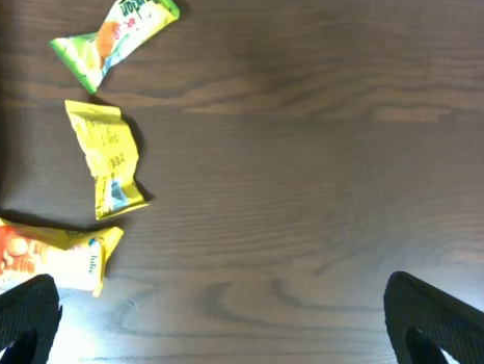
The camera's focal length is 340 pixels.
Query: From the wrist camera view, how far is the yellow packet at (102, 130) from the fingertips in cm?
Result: 24.7 cm
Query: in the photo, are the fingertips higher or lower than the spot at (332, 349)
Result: higher
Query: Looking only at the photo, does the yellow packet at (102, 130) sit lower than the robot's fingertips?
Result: no
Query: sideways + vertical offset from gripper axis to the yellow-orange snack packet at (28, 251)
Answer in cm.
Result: left: 16.1 cm; down: 10.7 cm
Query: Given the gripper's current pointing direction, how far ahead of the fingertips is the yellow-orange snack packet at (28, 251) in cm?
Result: 16.1 cm
